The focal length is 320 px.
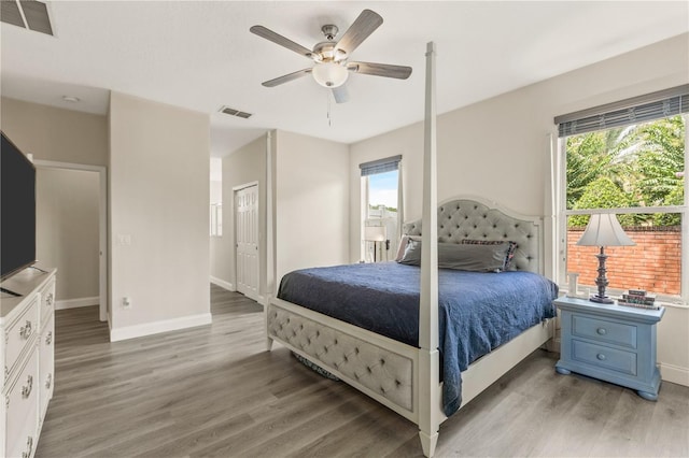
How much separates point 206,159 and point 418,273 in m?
3.03

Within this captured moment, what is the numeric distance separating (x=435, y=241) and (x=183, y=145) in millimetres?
3505

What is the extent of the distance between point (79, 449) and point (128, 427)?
24cm

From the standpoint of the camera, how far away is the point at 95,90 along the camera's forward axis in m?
3.40

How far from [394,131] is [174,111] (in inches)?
119

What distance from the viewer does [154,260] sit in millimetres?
3721

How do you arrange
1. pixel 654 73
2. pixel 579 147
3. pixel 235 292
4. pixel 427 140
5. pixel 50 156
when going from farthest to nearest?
pixel 235 292
pixel 50 156
pixel 579 147
pixel 654 73
pixel 427 140

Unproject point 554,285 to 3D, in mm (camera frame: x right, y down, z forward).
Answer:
(2020, 542, 3051)

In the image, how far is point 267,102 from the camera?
3742 mm

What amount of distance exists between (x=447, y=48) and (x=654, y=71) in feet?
5.57

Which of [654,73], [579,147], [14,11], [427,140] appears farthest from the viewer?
[579,147]

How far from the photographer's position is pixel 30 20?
224cm

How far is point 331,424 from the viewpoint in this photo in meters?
1.98

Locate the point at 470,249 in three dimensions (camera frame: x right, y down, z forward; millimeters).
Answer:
(1291, 214, 3244)

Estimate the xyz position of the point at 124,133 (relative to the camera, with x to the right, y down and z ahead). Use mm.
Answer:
(-2451, -1061, 3539)

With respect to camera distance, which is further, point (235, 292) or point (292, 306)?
point (235, 292)

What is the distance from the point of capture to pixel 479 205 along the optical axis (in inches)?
148

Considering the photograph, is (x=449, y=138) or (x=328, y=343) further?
(x=449, y=138)

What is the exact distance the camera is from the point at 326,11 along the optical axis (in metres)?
2.18

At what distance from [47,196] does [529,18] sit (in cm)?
630

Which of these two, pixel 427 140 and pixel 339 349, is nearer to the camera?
pixel 427 140

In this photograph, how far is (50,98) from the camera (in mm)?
3602

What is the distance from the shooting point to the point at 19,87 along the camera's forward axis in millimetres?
3324
